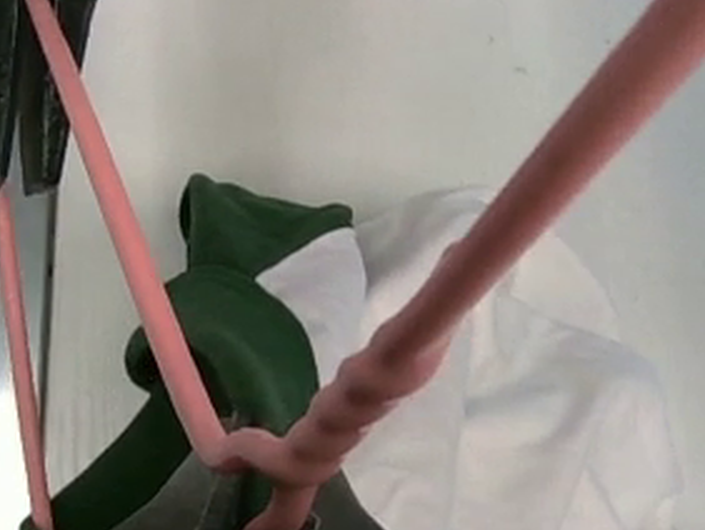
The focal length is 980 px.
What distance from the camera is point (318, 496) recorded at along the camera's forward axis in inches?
4.27

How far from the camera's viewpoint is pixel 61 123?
0.204 meters

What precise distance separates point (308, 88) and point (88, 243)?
119 mm

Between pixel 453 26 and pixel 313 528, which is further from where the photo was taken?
pixel 453 26

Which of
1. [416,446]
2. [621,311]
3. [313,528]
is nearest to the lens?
[313,528]

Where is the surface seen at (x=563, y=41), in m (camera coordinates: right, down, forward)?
(0.097, -0.103, 0.464)

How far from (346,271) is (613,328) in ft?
0.482

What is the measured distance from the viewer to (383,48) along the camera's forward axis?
45.2 cm

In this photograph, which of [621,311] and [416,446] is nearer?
[416,446]

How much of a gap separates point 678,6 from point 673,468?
1.235 ft

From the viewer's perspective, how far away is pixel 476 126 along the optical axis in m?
0.450

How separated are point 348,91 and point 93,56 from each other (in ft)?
0.373

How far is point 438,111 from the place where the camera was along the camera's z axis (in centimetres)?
44.9

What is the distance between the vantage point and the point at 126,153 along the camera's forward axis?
0.426m

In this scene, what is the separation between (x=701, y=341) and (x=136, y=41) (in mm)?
284

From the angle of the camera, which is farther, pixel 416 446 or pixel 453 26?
pixel 453 26

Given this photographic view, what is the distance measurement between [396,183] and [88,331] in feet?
0.486

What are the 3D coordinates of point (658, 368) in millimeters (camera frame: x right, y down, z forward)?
(134, 46, 435)

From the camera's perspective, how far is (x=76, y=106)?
0.156 m

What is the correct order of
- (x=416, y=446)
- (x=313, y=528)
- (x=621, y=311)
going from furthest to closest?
(x=621, y=311) > (x=416, y=446) > (x=313, y=528)

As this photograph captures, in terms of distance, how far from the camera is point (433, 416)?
37.1 cm

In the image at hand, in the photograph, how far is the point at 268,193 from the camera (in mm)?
429

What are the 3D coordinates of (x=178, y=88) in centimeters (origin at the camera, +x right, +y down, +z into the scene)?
(-7.7, -7.7, 43.5)
